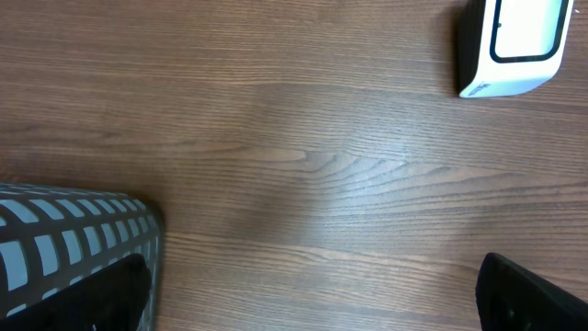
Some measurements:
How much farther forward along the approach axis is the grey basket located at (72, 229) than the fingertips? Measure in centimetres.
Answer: 9.5 centimetres
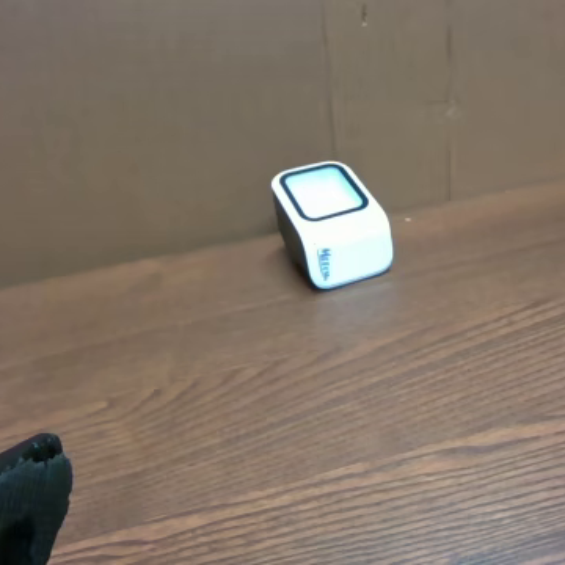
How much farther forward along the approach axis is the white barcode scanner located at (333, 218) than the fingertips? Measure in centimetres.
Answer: 38.9 centimetres
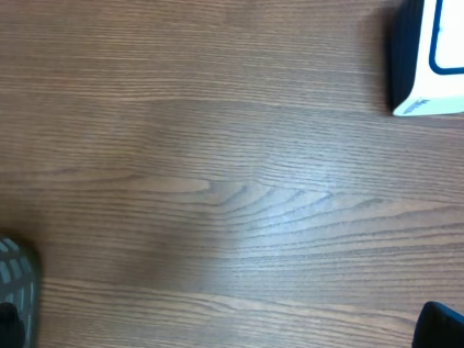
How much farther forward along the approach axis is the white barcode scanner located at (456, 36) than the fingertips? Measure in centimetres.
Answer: 27.1 centimetres
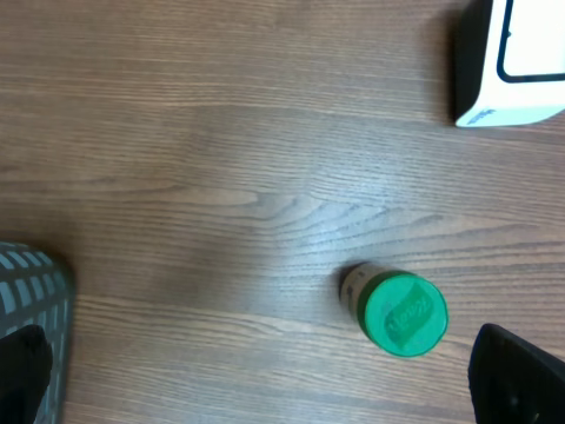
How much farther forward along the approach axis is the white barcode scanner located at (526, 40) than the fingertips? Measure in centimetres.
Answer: 26.9 centimetres
